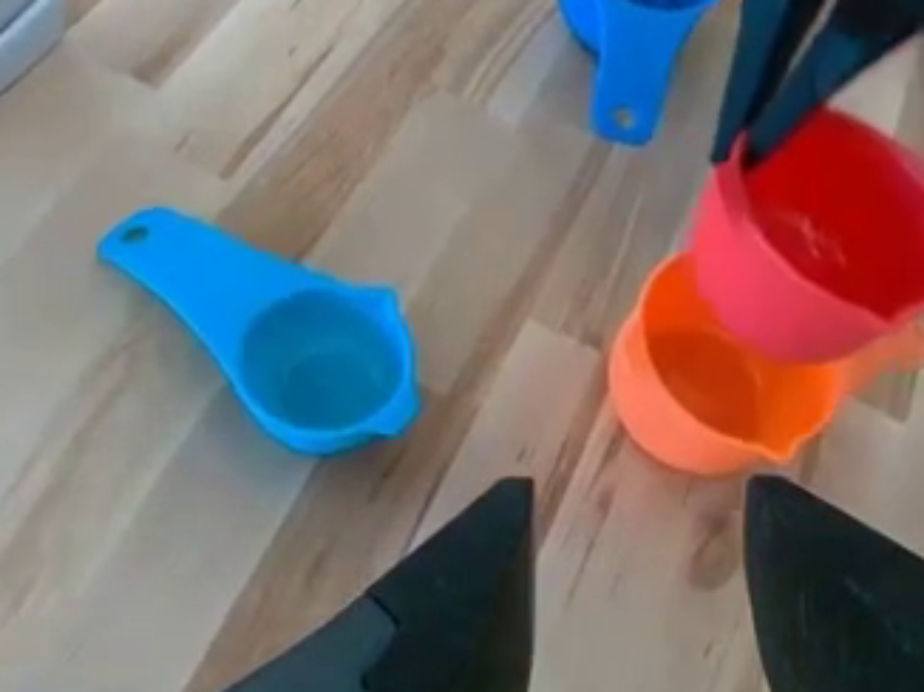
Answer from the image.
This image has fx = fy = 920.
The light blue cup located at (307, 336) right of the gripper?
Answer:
nope
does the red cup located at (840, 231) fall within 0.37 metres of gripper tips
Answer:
yep
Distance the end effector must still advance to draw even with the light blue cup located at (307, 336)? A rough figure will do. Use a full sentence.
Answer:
The along-axis distance from the fingertips to the light blue cup located at (307, 336) works out to 0.23 metres.
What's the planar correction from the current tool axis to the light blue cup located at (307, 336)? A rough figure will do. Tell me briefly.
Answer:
Move 0.11 metres to the left and 0.05 metres down.
